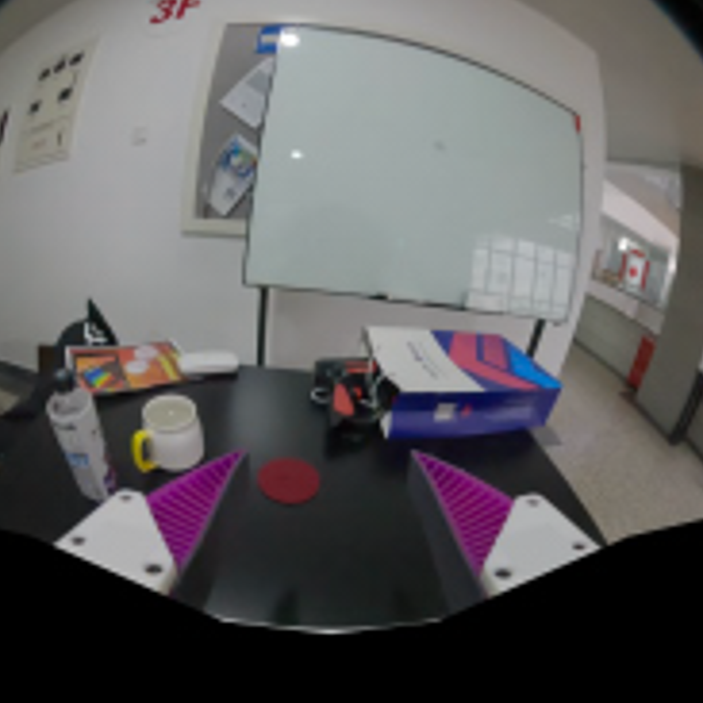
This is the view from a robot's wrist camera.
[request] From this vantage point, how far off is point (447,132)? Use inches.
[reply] Maybe 33.8 inches.
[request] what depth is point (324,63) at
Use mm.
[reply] 738 millimeters, roughly.
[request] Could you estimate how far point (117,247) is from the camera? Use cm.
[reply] It's roughly 120.4 centimeters from the lens.
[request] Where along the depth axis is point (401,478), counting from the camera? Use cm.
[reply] Estimated at 50.3 centimeters.
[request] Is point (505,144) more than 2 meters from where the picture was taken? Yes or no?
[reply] No.
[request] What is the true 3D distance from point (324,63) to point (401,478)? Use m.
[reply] It's about 1.111 meters.
